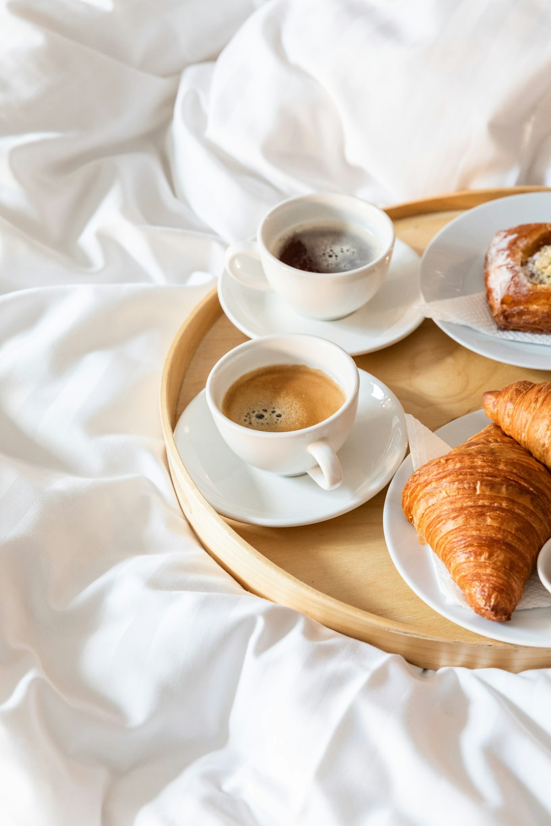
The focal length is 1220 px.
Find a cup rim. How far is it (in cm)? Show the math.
Position in the image: (279, 434)
Opposite edges: (205, 392), (358, 382)
Span in the image = sqrt((358 - 205)^2 + (392 - 382)^2) = 153 px
Physical span: about 8.9 cm
Depth = focal length * physical span / span in the image = 1220 * 8.9 / 153 = 71.0 cm
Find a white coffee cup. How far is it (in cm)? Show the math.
Position in the image: (315, 284)
Opposite edges: (226, 266), (393, 246)
Span in the image = sqrt((393 - 226)^2 + (266 - 246)^2) = 168 px
Physical span: about 11.4 cm
Depth = focal length * physical span / span in the image = 1220 * 11.4 / 168 = 82.8 cm
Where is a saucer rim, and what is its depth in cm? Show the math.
Position in the image: (319, 492)
Opposite edges: (200, 492), (406, 449)
Span in the image = sqrt((406 - 200)^2 + (492 - 449)^2) = 210 px
Physical span: about 12.4 cm
Depth = focal length * physical span / span in the image = 1220 * 12.4 / 210 = 72.0 cm
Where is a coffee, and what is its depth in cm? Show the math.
Position in the image: (282, 397)
Opposite edges: (221, 404), (344, 394)
Span in the image = sqrt((344 - 221)^2 + (404 - 394)^2) = 123 px
Physical span: about 7.4 cm
Depth = focal length * physical span / span in the image = 1220 * 7.4 / 123 = 73.4 cm
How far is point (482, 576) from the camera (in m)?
0.65
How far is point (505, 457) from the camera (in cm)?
69.0
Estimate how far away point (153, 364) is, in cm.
85.3
